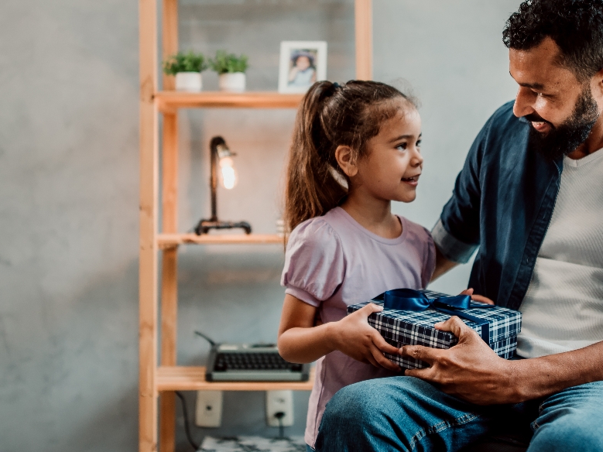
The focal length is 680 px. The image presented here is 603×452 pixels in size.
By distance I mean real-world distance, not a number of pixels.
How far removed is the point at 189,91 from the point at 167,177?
36 cm

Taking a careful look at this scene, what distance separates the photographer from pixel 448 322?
44.1 inches

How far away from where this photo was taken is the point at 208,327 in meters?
2.35

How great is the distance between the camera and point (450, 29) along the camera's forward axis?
7.30 feet

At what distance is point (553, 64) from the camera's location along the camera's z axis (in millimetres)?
1258

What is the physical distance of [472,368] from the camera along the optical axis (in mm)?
1107

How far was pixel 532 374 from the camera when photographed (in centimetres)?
112

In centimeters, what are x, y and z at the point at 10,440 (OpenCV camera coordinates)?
(-98, 72, 240)

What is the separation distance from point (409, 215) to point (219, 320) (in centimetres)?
73

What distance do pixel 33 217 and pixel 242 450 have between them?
3.40 feet

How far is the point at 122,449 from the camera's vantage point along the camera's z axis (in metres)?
2.38

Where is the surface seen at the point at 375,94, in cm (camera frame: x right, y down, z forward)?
(15, -27, 139)

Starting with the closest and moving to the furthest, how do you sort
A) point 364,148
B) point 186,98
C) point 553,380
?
point 553,380 < point 364,148 < point 186,98

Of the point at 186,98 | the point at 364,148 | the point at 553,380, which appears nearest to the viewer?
the point at 553,380

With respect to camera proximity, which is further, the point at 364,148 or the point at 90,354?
the point at 90,354

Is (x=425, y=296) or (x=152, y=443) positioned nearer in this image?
(x=425, y=296)

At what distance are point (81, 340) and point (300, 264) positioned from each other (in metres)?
1.31

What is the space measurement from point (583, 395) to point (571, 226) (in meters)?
0.36

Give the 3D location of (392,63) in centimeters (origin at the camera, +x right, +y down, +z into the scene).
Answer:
(30, -55, 224)

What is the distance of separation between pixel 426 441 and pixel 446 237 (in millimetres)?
548

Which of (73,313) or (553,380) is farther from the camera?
(73,313)

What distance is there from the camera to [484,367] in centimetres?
111

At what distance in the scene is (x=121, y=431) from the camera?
7.78ft
